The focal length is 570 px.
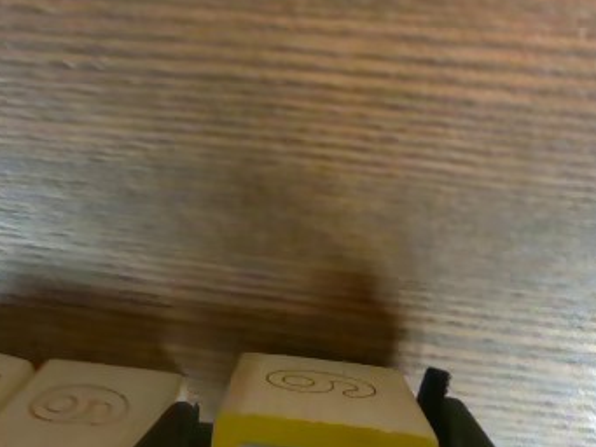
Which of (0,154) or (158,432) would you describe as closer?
(158,432)

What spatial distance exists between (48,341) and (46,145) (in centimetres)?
4.2

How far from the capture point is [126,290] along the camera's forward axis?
11.4 cm

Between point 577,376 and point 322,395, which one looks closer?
point 322,395

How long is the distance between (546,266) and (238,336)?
6.0 centimetres

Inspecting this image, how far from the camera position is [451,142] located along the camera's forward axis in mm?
100

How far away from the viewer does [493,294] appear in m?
0.11

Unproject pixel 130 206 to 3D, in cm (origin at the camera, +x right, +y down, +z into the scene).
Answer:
(-3.2, -0.3, 10.8)

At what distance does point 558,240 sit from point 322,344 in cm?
4.8

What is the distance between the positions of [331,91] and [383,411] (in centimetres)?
5.3

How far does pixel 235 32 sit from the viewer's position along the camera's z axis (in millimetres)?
97

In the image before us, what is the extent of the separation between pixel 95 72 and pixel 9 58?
16mm

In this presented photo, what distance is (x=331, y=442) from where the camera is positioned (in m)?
0.07

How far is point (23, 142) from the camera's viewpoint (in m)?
0.11

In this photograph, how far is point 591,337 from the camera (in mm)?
108

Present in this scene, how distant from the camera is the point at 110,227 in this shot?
0.11 metres

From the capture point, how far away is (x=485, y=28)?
9.4 cm

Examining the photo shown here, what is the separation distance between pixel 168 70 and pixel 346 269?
49mm

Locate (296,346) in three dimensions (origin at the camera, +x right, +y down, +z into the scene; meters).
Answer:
(0.000, 0.025, 0.113)

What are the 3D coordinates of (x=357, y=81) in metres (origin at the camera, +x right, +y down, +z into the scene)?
(0.010, -0.024, 0.098)
